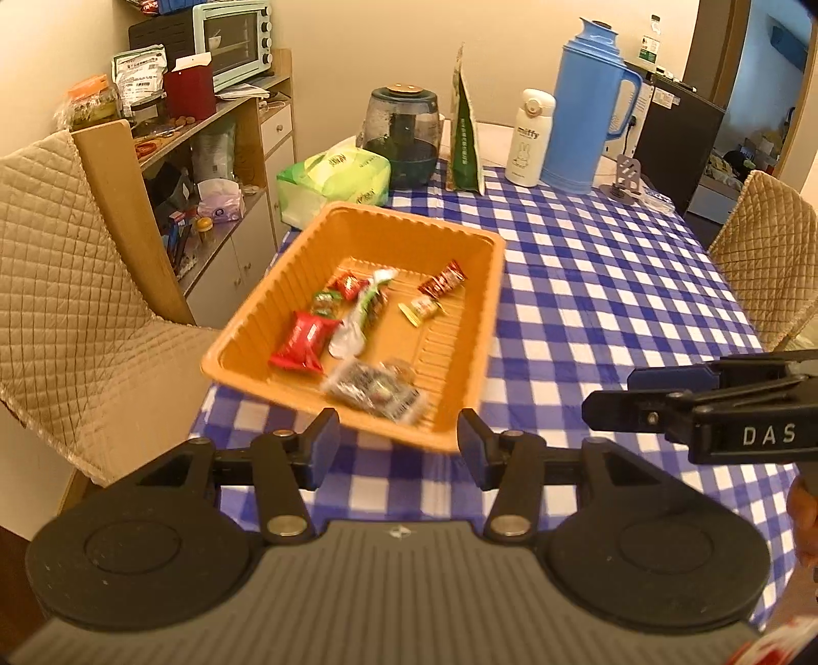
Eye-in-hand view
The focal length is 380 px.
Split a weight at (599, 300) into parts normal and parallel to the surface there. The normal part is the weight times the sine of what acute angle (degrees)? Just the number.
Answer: 90
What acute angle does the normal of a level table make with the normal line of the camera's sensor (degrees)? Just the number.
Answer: 42
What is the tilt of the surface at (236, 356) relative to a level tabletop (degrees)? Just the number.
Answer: 74
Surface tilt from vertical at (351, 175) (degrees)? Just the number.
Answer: 55
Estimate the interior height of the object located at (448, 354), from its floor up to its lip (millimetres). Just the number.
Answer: 66
